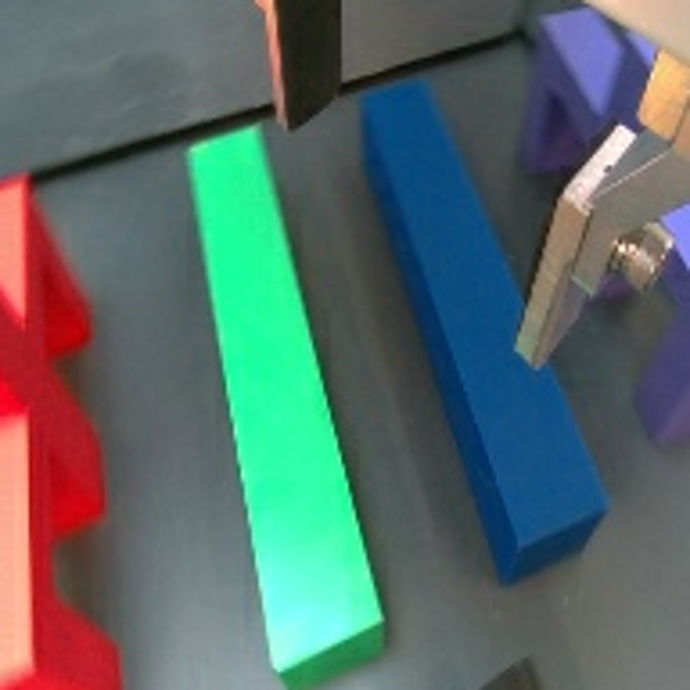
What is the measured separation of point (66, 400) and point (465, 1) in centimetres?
29.6

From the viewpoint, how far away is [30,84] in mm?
324

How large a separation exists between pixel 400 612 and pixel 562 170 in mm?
212

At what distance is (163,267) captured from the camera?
0.31m

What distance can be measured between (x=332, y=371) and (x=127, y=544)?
10.5cm

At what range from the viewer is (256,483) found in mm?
212

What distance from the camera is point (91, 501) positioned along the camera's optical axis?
0.24 metres

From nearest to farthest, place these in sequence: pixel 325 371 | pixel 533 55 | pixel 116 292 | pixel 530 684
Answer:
pixel 530 684 < pixel 325 371 < pixel 116 292 < pixel 533 55

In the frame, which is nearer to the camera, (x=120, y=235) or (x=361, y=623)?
(x=361, y=623)

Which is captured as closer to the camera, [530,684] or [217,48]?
[530,684]

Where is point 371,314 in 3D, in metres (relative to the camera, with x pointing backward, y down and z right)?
(-0.287, -0.012, 0.014)

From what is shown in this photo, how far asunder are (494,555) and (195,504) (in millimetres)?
127

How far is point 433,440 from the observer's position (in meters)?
0.26

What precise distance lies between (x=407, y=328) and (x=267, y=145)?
0.13 m

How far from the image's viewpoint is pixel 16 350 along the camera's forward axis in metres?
0.20

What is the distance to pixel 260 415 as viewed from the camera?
224 mm

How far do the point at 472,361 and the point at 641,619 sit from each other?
0.330ft

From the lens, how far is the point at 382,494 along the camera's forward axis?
24.6 centimetres

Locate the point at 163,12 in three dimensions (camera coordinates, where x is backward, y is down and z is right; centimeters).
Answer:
(-32.9, -14.6, -10.6)

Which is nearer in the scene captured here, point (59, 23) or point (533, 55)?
point (59, 23)

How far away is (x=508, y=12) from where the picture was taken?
14.48 inches

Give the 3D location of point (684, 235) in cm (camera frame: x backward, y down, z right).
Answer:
(-21.1, -3.2, 13.3)

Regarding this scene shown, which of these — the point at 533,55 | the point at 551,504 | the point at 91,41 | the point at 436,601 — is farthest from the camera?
the point at 533,55
